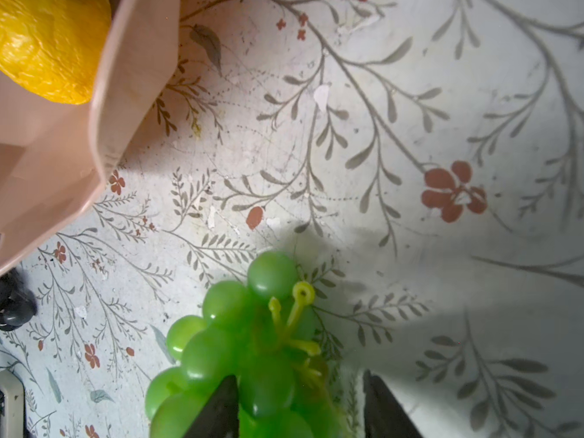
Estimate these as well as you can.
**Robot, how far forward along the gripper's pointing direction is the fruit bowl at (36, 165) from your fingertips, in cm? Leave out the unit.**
9.3

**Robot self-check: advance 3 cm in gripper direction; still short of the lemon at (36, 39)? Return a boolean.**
True

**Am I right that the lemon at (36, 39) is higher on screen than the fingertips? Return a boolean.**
True

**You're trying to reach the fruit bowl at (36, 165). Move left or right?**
left

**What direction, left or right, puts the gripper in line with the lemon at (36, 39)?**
left

